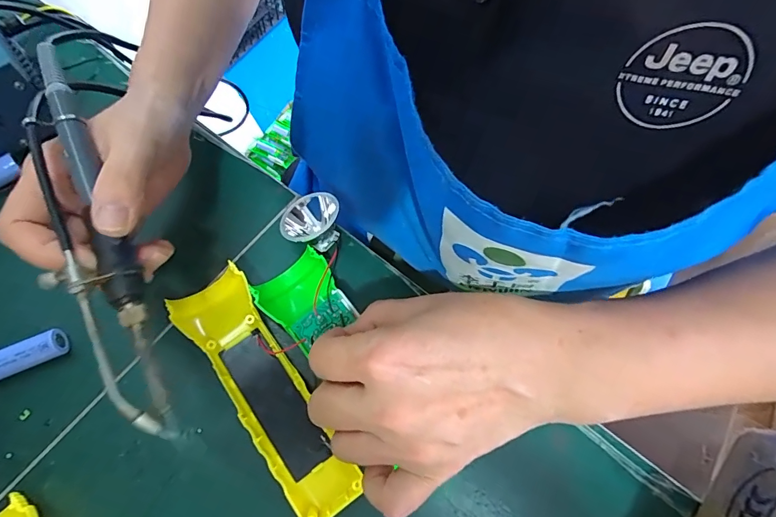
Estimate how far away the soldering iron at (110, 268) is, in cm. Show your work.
Edges: (37, 44), (147, 433)
Real size parallel to the image plane: about 19.7 cm
Apparent size = sqrt((147 - 37)^2 + (433 - 44)^2) = 404 px
Focal length: about 400 px
Distance from the camera = focal length * real size / apparent size = 400 * 19.7 / 404 = 19.5 cm
